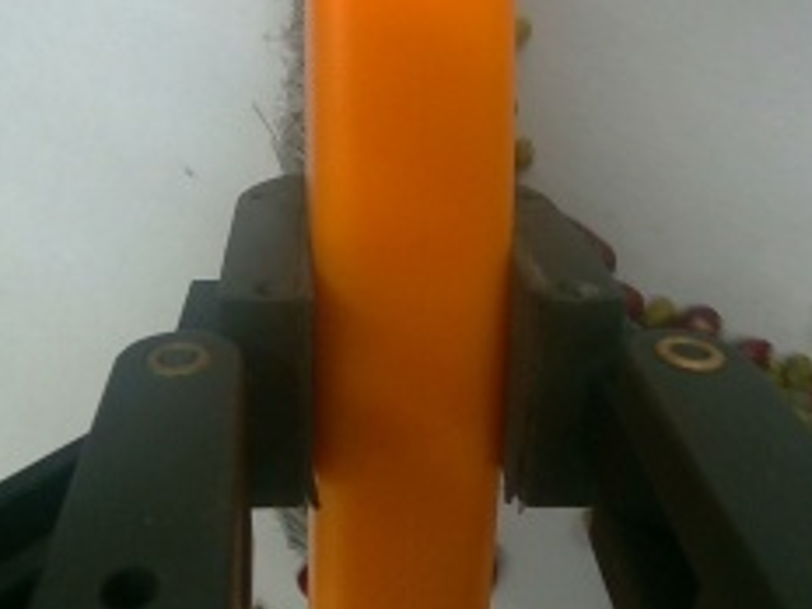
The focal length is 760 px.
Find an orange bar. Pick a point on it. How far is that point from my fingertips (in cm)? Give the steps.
Where the fingertips would meet: at (390, 307), depth ≈ 11.2 cm
Orange bar: at (407, 1), depth ≈ 7.7 cm
Ahead = object depth - fingertip depth = 7.7 - 11.2 = -3.5 cm
Right of the fingertips ≈ -0.1 cm
Down from the fingertips ≈ -3.4 cm
Straight-line distance = √(ahead² + right² + down²) = √((-3.5)² + (-0.1)² + (-3.4)²) = 4.9 cm
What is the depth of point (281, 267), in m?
0.082
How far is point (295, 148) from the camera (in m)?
0.148
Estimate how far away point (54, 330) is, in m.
0.177
